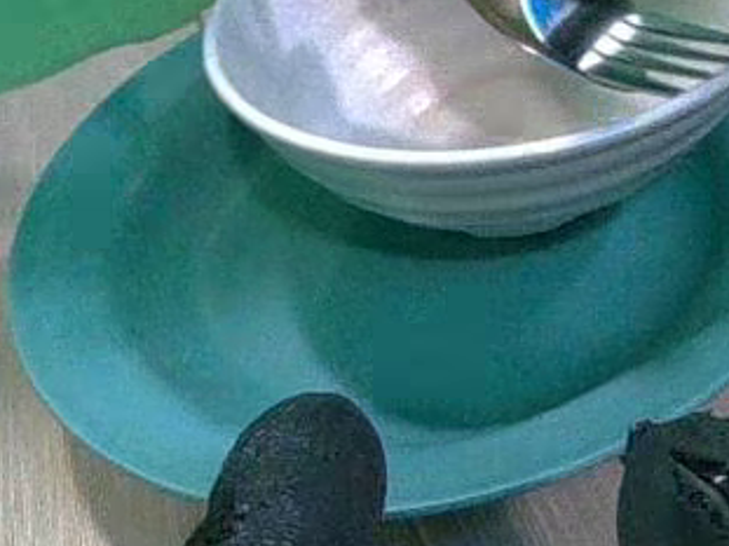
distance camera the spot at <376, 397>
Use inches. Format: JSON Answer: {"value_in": 9.7}
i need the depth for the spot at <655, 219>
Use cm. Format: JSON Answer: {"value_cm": 25.7}
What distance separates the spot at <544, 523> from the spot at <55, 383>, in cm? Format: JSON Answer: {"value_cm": 12.4}
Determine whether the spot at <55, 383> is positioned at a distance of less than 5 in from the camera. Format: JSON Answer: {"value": false}
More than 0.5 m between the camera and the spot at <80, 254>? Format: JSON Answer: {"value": false}
